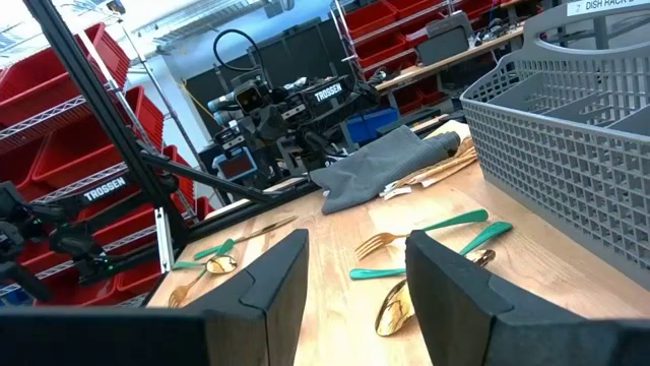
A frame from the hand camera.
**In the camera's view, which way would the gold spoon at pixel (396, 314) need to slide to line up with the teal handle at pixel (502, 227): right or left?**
right

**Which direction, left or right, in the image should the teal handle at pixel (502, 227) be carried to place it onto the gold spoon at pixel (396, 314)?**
left

